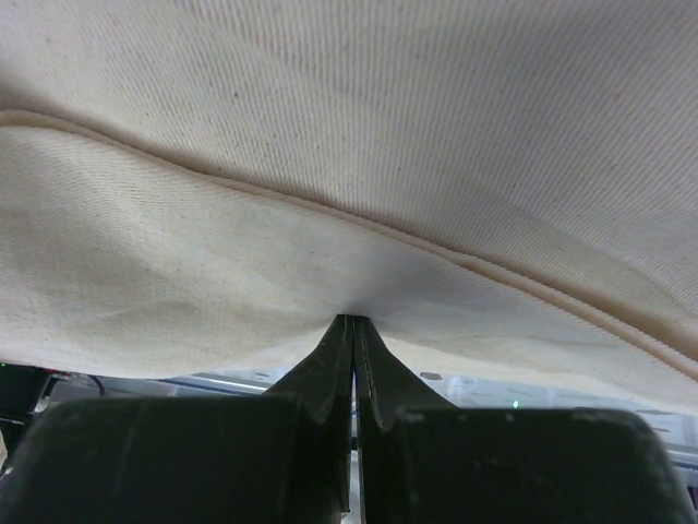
How far back from the lens is the spot at (x=28, y=102)?

67 millimetres or so.

What distance is the spot at (x=627, y=255) from the camera at?

The spot at (x=627, y=255) sits about 83 millimetres away.

How much deeper does the spot at (x=159, y=271) sit in the image than the spot at (x=87, y=151)?

Estimated 36 millimetres.

How far into the scene is the spot at (x=238, y=99), counting from the camera?

Around 63 millimetres.

Could you estimate how far the spot at (x=100, y=233) is from the camera?

93 millimetres or so.

Estimate depth: the spot at (x=613, y=194).

Close to 70 millimetres.

